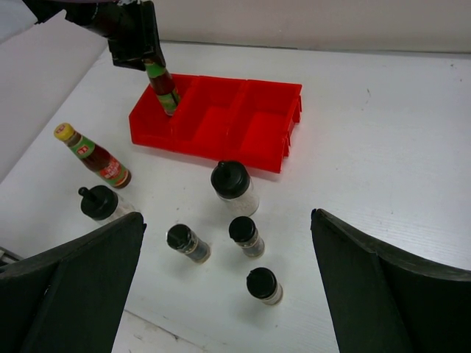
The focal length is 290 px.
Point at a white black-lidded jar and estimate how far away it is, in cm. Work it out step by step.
Pixel: (231, 180)
Opposite edges: (219, 196), (251, 180)
Size in pixels = sqrt((251 - 219)^2 + (196 - 180)^2) = 36 px
True size: about 5.7 cm
Distance = focal length * true size / size in pixels = 290 * 5.7 / 36 = 45.9 cm
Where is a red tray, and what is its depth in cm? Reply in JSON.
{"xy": [241, 120], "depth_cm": 60.4}
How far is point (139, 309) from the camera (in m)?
0.511
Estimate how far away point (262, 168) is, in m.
0.563
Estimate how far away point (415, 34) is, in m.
0.632
